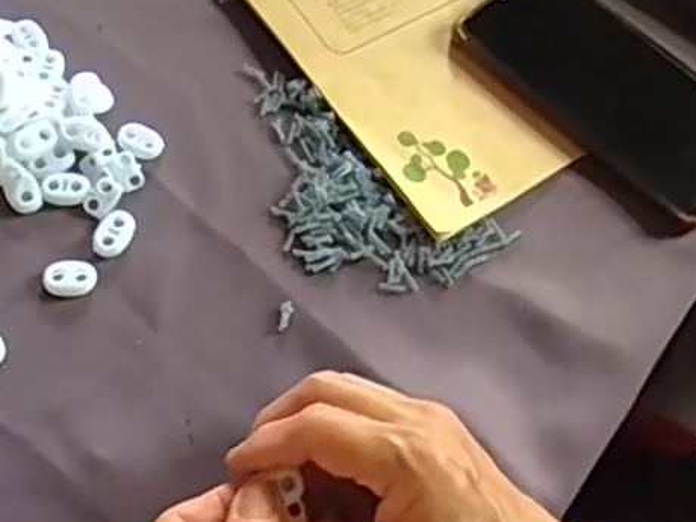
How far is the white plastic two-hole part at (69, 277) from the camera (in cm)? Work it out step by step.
Opposite edges: (41, 279), (98, 279)
Real size ≈ 2.5 cm
Size in the image = 98 - 41 = 57 px
Focal length ≈ 900 px
Depth = focal length * real size / size in the image = 900 * 2.5 / 57 = 39.5 cm
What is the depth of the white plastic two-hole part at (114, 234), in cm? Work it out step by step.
Opposite edges: (114, 210), (114, 258)
Real size ≈ 2.1 cm
Size in the image = 258 - 210 = 48 px
Depth = focal length * real size / size in the image = 900 * 2.1 / 48 = 39.4 cm
